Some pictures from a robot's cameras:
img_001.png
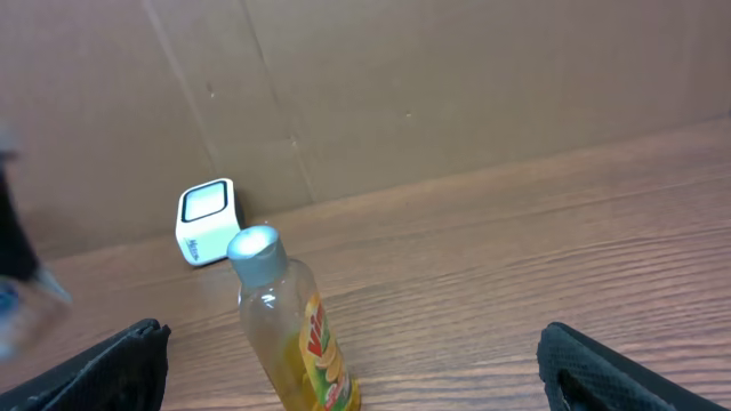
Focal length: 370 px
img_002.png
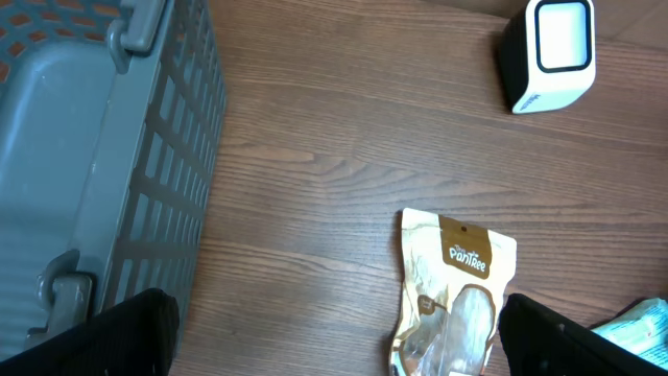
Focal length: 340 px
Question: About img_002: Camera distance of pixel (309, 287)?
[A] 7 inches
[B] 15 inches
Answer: [B]

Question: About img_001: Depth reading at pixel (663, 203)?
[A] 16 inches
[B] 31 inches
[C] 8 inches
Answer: [A]

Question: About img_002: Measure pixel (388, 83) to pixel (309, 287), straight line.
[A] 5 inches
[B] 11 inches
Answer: [B]

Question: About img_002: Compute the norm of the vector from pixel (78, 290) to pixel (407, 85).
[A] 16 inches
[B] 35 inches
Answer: [A]

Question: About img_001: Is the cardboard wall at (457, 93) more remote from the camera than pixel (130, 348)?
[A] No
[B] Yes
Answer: [B]

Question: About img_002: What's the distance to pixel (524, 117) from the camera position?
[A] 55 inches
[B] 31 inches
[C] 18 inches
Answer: [C]

